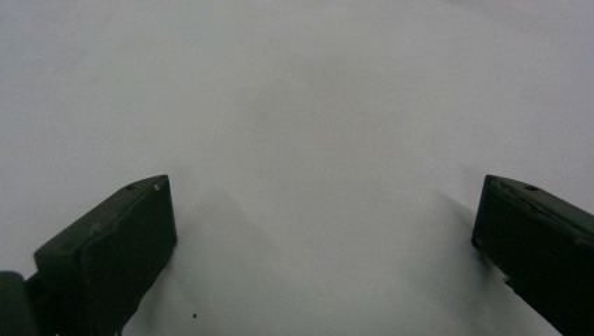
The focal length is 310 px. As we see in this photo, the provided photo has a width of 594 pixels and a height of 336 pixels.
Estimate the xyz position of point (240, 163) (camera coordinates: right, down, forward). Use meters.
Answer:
(-0.020, -0.002, 0.107)

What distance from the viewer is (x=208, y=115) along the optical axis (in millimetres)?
116

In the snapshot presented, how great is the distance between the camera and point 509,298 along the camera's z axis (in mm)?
83

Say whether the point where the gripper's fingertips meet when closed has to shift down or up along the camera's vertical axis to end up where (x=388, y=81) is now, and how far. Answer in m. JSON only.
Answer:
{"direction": "up", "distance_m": 0.041}

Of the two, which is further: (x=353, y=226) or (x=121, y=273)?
(x=353, y=226)

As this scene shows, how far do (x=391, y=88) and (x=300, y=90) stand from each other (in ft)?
0.119

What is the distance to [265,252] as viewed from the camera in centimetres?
9.4

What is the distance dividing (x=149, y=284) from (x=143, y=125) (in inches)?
2.55

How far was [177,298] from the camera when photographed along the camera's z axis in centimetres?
8.8

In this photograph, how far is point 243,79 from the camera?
12.4cm

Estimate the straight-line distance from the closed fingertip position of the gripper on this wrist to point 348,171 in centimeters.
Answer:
1.3

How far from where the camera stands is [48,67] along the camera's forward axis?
127mm

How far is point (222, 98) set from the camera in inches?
4.70

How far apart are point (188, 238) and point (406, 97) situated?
0.311ft

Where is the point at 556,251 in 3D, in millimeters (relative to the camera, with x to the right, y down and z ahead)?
(52, 17, 61)

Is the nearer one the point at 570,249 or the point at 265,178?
the point at 570,249

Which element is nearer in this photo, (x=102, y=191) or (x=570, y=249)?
(x=570, y=249)

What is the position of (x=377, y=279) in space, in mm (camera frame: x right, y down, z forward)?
(24, 33, 90)

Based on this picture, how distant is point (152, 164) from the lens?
10.7 centimetres

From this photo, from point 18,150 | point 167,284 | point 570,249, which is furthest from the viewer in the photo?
point 18,150

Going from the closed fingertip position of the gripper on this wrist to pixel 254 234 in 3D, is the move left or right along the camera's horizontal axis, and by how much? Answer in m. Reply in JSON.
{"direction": "left", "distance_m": 0.022}

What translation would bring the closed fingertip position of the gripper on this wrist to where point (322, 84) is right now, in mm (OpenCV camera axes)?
(2, -40, 10)

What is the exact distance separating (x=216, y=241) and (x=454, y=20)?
139 mm

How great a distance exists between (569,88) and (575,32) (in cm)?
3.4

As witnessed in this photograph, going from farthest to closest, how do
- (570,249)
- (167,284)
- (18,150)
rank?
1. (18,150)
2. (167,284)
3. (570,249)

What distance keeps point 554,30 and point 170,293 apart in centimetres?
18.6

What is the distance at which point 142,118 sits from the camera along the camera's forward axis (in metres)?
0.116
